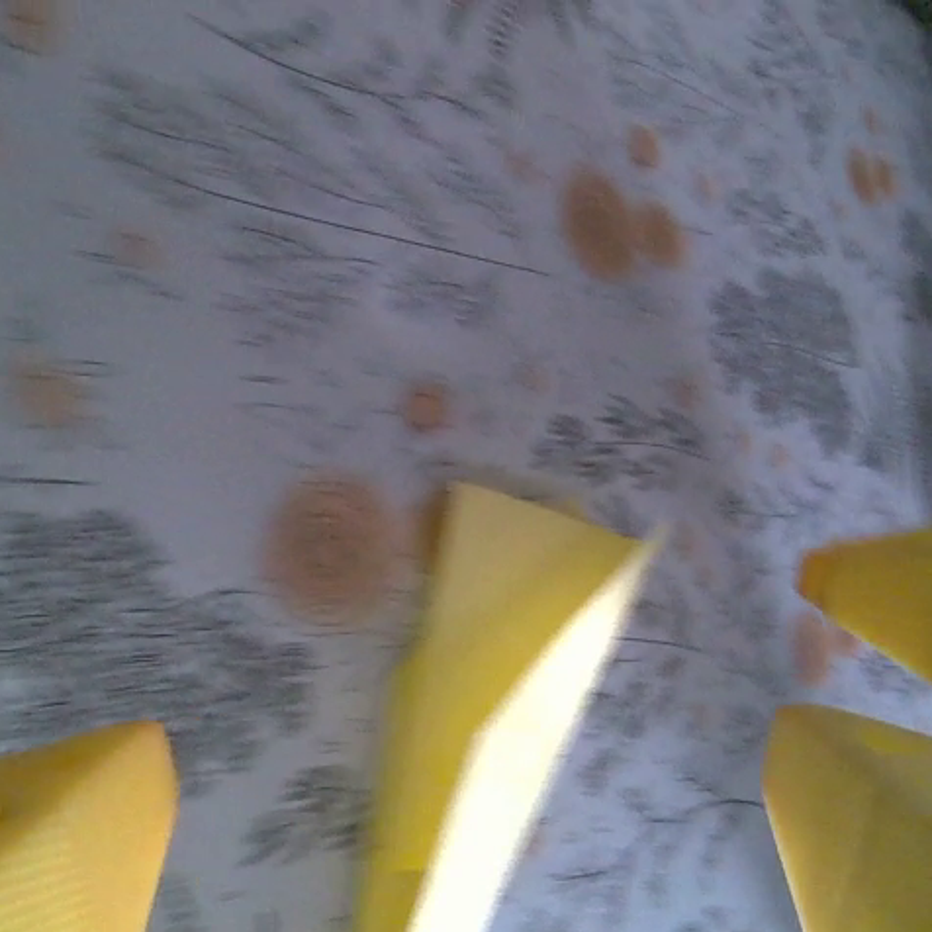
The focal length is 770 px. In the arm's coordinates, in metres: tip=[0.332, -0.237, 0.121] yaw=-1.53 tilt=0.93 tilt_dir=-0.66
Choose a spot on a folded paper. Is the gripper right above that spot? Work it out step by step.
Folded paper: pixel (486, 645)
Where the gripper would land: (163, 700)
Offset right in the image ≈ 0.076 m
Offset up in the image ≈ 0.011 m
Image right, in the arm's axes = (cos(yaw), sin(yaw)) = (cos(-1.53), sin(-1.53)) = (0.041, -0.999)
Image up, in the arm's axes = (-sin(yaw), cos(yaw)) = (0.999, 0.041)
Move = offset right * image right + offset up * image up = 0.076 * (0.041, -0.999) + 0.011 * (0.999, 0.041) = (0.014, -0.075) m
Target = tip + move = (0.332, -0.237) + (0.014, -0.075) = (0.346, -0.312) m
Length of the move = sqrt(0.014^2 + (-0.075)^2) = 0.076 m
Lined up (within 0.02 m)? 0.076 >= 0.02, so no
